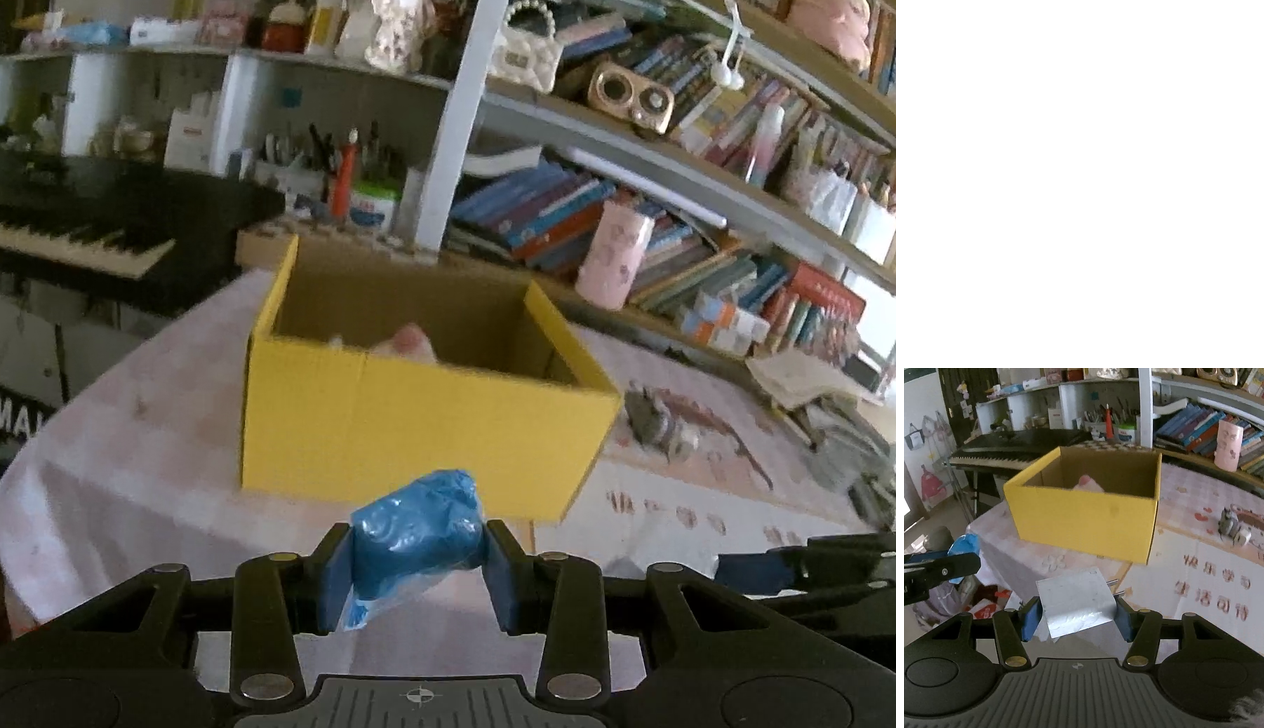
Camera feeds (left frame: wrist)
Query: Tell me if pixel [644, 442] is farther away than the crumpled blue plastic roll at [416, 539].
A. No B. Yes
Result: B
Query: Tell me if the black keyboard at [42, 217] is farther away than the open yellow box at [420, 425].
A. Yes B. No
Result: A
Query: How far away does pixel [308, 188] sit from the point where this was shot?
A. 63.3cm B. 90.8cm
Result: B
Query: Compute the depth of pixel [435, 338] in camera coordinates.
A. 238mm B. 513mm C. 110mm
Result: B
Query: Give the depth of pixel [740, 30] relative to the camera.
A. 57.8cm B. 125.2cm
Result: A
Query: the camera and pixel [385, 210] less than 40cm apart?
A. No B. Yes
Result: A
